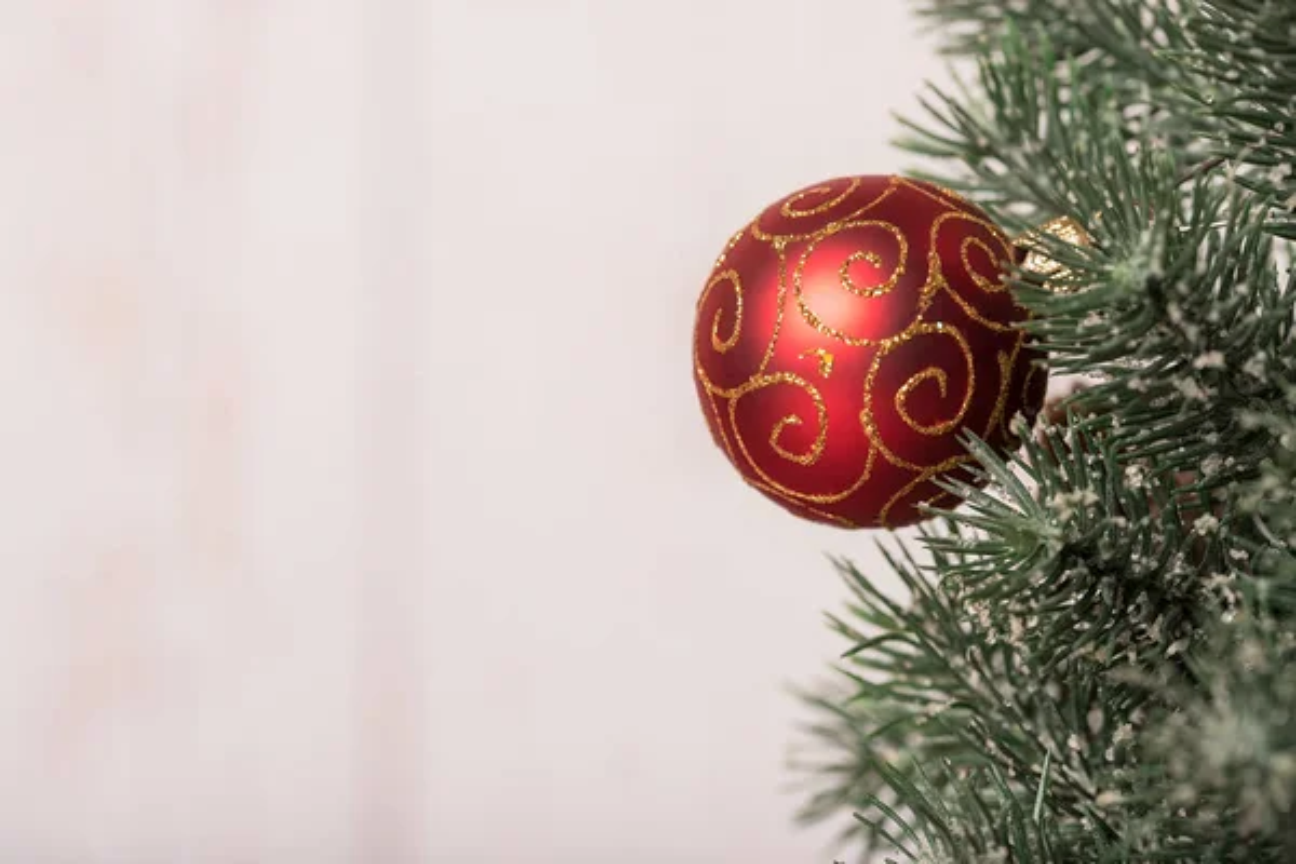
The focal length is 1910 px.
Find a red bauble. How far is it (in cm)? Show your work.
Location: (862, 346)
Endpoints: (772, 497), (953, 195)
Size in pixels = √((953 − 772)² + (497 − 195)²) = 352 px
Actual size ≈ 6.0 cm
Depth = focal length × actual size / size in pixels = 1910 × 6.0 / 352 = 32.6 cm
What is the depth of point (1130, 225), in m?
0.276
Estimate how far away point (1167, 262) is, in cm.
27.3
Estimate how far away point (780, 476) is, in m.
0.337
